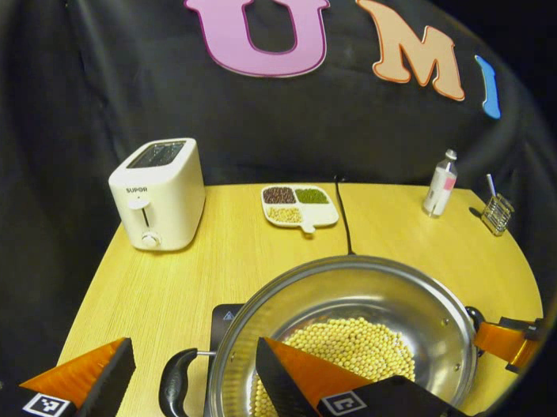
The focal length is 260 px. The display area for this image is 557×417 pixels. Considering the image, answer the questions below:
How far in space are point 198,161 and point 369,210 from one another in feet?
1.324

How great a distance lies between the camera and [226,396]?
12.7 cm

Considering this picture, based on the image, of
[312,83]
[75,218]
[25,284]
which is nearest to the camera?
[25,284]

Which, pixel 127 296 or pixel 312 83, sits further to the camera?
pixel 312 83

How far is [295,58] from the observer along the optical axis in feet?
1.496

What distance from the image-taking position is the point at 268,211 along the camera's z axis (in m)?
0.508

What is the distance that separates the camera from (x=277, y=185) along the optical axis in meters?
0.611

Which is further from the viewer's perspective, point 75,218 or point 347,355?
point 75,218

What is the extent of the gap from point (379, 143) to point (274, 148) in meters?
0.269

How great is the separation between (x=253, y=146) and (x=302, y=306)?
450 mm

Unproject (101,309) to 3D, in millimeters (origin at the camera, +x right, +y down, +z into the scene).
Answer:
(-239, 162, 261)

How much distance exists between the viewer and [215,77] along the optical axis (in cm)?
46.6

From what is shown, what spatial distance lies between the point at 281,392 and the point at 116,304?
30.3 centimetres

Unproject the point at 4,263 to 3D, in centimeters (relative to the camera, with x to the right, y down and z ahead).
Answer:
(-40.9, 8.5, 20.4)

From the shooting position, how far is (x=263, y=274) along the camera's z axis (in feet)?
1.230

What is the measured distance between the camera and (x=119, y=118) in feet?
1.558

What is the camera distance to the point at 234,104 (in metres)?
0.512

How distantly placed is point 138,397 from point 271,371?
0.203m

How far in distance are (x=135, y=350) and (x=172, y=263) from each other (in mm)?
176

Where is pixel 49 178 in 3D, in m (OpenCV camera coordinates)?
(-0.411, -0.081, 0.324)

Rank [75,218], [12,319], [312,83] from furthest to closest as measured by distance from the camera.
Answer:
[312,83] → [75,218] → [12,319]

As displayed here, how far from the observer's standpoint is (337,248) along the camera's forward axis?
0.451 metres

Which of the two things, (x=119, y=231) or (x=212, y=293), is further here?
(x=119, y=231)
